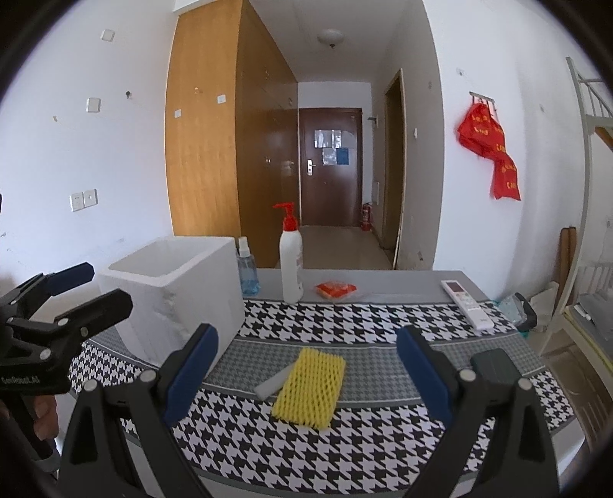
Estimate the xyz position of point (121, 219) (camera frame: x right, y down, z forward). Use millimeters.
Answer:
(-1098, -245, 1055)

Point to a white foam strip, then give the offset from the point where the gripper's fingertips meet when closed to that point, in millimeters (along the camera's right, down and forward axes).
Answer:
(273,382), offset (-45, 124, 149)

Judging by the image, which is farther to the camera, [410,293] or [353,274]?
[353,274]

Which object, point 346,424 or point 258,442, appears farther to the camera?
point 346,424

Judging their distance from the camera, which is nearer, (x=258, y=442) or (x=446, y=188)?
(x=258, y=442)

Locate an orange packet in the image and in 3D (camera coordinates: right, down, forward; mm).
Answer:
[336,289], at (61, 60, 479)

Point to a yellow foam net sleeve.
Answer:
[309, 387]

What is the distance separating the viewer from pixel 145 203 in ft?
4.12

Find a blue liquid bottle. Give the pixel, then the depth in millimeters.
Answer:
(247, 268), 495 millimeters

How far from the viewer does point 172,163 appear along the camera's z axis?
54.71 inches

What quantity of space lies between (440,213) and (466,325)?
3.471 feet

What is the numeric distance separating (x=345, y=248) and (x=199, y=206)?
1937mm

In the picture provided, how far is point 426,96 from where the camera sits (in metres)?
1.15

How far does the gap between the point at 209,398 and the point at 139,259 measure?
0.835ft

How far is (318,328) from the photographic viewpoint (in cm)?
40.2

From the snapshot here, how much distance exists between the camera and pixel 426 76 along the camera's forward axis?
105.5 centimetres

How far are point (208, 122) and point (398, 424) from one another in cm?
169.9

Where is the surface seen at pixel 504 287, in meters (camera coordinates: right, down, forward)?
(1.508, 0.202, 1.315)

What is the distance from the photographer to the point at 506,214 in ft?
3.69

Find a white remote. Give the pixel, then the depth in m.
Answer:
(466, 305), 0.396 m

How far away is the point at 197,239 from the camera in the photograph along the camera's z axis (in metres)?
0.37

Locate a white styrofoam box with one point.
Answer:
[172, 291]

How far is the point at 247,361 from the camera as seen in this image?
325mm
